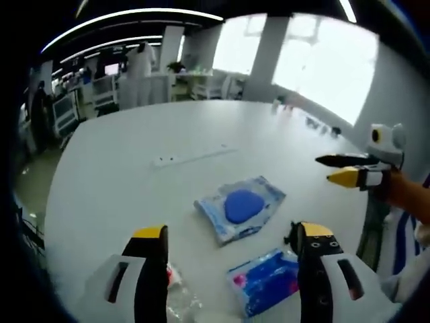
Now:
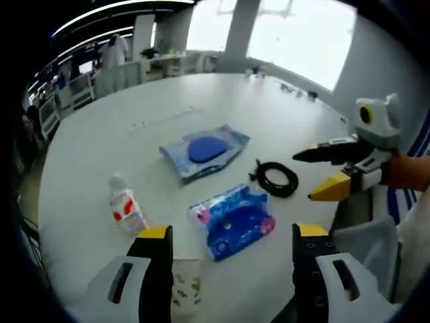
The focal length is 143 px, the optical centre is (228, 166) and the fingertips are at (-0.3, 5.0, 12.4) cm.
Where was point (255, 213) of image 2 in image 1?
[287, 278]
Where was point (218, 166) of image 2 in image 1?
[255, 228]
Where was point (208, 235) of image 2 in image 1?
[246, 302]
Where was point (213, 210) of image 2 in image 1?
[250, 275]
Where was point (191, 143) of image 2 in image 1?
[227, 198]
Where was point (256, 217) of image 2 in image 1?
[288, 280]
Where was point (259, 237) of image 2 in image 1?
[287, 295]
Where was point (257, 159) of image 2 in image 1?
[292, 220]
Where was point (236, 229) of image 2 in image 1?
[269, 292]
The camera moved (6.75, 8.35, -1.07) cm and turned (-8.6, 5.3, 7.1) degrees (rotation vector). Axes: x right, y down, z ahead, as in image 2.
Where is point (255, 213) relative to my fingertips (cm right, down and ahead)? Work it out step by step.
In image 1: (287, 278)
Lens distortion: too large to triangulate
Depth by eye: about 24.7 cm
Right of the camera: about 4.9 cm
Down from the camera: about 8.6 cm
Offset = (right, down, depth) - fingertips = (4.9, 8.6, 24.7) - (-0.3, 5.0, 12.4) = (5.2, 3.6, 12.3) cm
Between the fingers? no
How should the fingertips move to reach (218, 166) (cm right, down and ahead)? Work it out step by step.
In image 1: (255, 228)
Lens distortion: too large to triangulate
Depth by eye: about 31.9 cm
Right of the camera = (x - centre x) * depth / focal length = (218 - 228) * 31.9 / 143 = -2.2 cm
Down from the camera = (y - centre y) * depth / focal length = (166 - 166) * 31.9 / 143 = 0.0 cm
Offset = (right, down, depth) - fingertips = (-2.2, 0.0, 31.9) - (-0.3, 5.0, 12.4) = (-1.9, -5.0, 19.5) cm
Between the fingers? no
